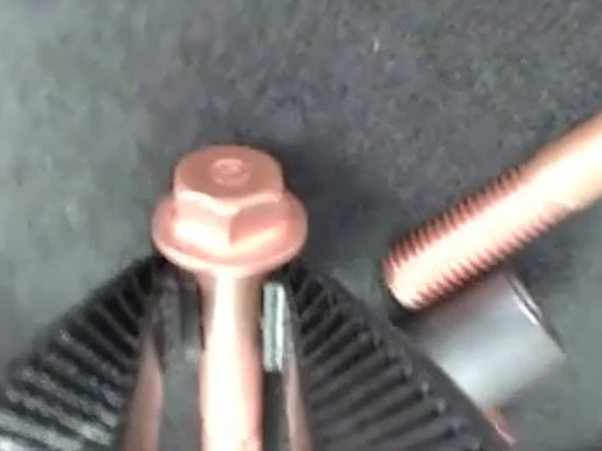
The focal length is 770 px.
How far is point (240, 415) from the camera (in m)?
0.13
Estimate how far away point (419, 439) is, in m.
0.09
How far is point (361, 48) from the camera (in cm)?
12.6
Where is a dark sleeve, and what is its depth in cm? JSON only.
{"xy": [486, 337], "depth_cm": 13.9}
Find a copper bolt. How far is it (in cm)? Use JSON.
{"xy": [230, 226], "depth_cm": 11.2}
